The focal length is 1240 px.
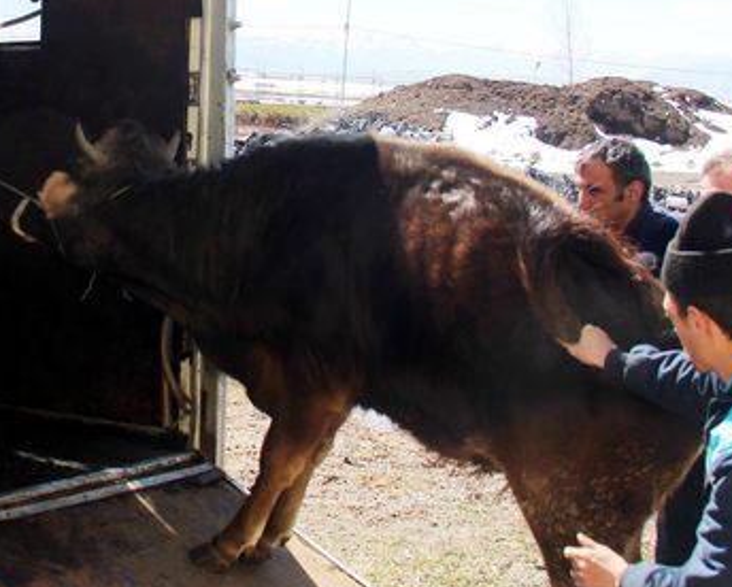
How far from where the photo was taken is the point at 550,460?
3.79 m

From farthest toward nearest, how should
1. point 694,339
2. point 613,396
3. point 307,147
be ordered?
1. point 307,147
2. point 613,396
3. point 694,339

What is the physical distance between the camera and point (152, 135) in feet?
16.5

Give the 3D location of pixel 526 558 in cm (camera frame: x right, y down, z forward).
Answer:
(76, 126, 605)

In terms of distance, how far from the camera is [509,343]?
378 cm

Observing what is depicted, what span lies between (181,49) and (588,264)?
2146 mm

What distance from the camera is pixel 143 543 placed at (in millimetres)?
4456

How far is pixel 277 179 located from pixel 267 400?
811 mm

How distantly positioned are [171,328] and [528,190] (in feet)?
6.13

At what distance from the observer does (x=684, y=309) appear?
116 inches

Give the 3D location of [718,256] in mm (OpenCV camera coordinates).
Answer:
(795, -86, 2859)

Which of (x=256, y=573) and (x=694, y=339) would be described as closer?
(x=694, y=339)

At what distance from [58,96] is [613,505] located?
318 cm

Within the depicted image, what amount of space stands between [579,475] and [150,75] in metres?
2.59

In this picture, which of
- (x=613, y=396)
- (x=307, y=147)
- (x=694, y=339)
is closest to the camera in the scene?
(x=694, y=339)

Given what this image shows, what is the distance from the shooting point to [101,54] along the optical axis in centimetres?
539

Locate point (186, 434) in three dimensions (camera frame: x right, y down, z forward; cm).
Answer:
(-75, 59, 517)

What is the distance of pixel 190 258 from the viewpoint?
15.1ft

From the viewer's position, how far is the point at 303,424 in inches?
171

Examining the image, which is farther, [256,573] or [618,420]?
[256,573]

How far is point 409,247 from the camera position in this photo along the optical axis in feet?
13.1

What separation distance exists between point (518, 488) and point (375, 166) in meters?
1.16

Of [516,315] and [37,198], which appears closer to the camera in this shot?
[516,315]
